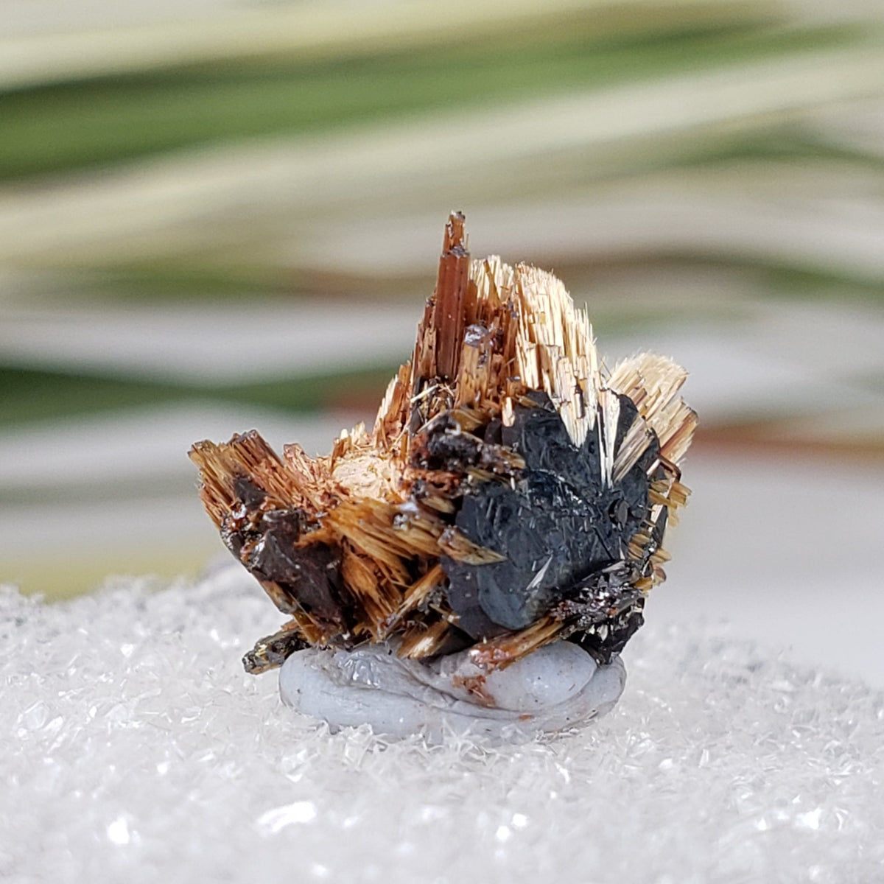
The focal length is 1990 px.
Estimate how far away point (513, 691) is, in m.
0.067
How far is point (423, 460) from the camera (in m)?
0.067
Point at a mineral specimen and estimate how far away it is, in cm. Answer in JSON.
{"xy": [469, 489], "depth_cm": 6.6}
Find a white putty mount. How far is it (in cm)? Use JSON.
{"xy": [446, 692], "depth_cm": 6.8}
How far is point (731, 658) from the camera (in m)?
0.083
